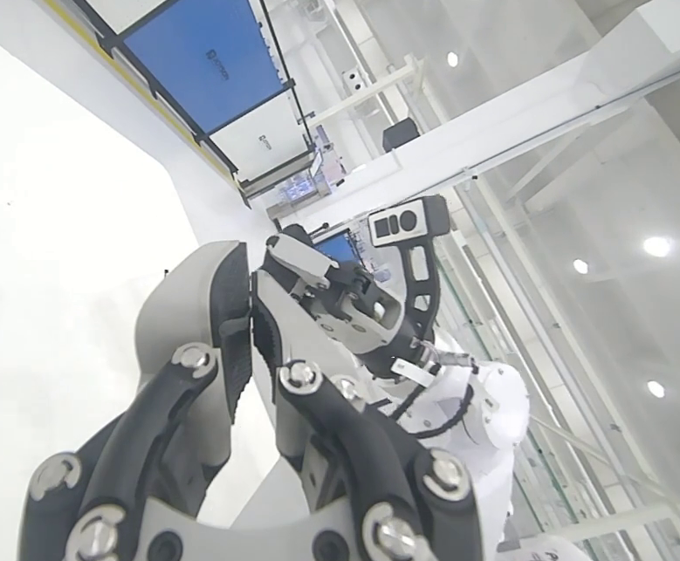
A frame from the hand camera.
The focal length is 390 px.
Of point (650, 271) and point (388, 31), the lower depth value goes to point (650, 271).
Point (388, 31) and point (650, 271) are three hundred fifty-six centimetres apart.
Comparing point (339, 191) and point (244, 107), the smaller distance from the camera belongs to point (244, 107).
From the look of it, point (152, 57) is one hundred eighty-five centimetres from the camera.
From the lens, point (107, 75) is about one hundred seventy-two centimetres away.
The distance from the camera to point (351, 429) is eight centimetres.
The segment joining point (244, 107) and point (351, 429) has a length of two hundred eighty-five centimetres.
